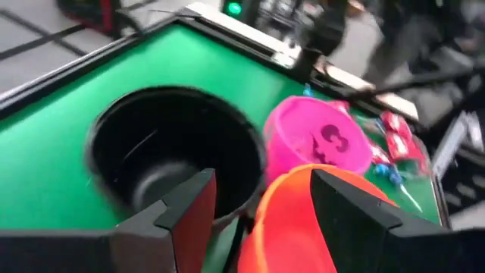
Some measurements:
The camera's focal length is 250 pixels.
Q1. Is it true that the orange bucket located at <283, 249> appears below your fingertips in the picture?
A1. yes

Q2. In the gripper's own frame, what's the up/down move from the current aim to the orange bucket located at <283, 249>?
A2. down by 19.0 centimeters

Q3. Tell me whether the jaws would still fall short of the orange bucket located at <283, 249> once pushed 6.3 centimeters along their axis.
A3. yes

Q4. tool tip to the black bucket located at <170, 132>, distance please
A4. 25.2 centimeters

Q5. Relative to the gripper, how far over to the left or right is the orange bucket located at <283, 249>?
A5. right by 4.1 centimeters

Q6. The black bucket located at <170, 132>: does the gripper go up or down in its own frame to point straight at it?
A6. down

